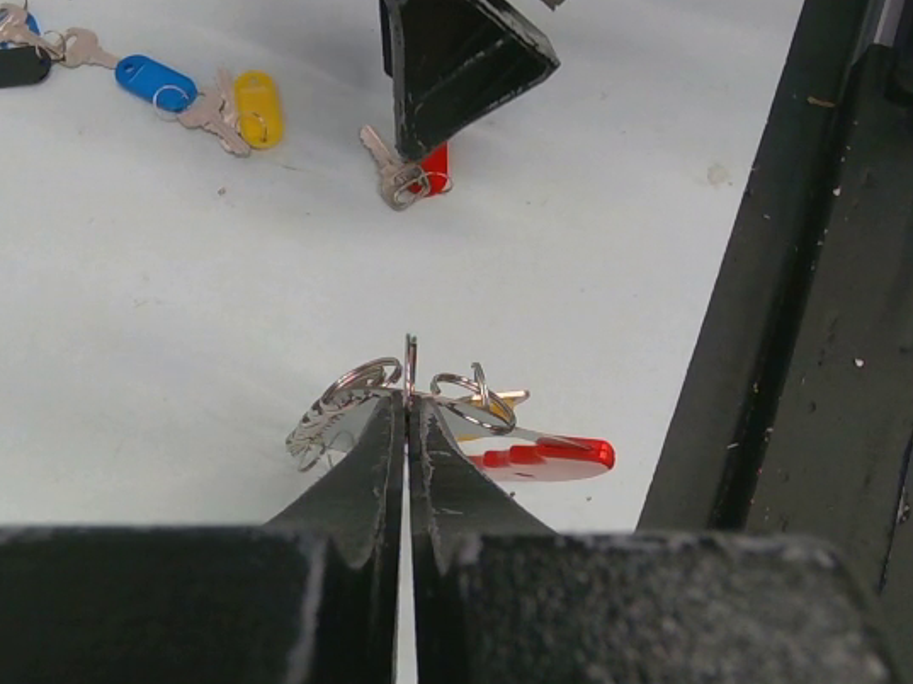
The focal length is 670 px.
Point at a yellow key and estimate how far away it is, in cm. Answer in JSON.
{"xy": [255, 89], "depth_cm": 35.0}
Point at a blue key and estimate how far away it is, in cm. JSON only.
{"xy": [145, 77], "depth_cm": 35.2}
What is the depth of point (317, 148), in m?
0.347
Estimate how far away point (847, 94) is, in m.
0.363
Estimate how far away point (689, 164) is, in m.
0.344
